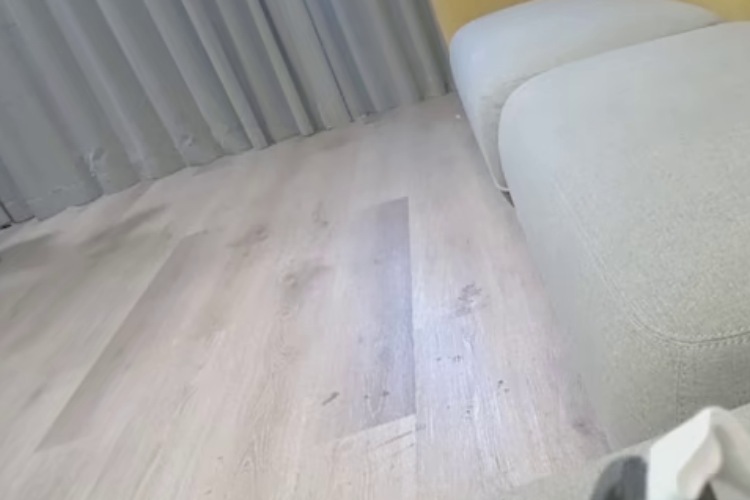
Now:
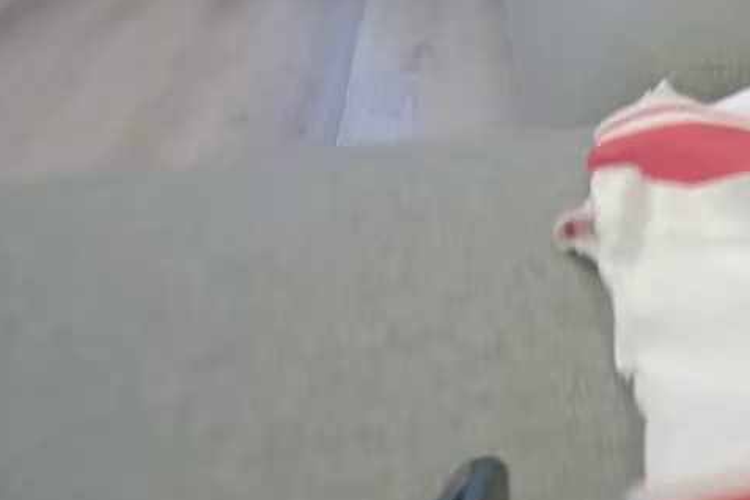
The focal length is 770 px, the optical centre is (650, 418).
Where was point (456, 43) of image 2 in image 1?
[494, 278]
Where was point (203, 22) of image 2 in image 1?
[281, 312]
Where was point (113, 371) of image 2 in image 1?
out of view
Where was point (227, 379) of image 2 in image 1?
out of view
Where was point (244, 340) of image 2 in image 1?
out of view
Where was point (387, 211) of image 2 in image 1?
out of view
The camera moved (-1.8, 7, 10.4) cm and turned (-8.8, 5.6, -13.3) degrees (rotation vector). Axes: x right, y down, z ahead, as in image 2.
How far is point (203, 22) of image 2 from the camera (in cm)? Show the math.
Same point in image 1: (281, 312)
Lens distortion: too large to triangulate
Depth by eye: about 140.1 cm
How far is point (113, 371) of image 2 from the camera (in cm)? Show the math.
Same point in image 1: out of view, so can't triangulate
Depth by eye: about 16.9 cm
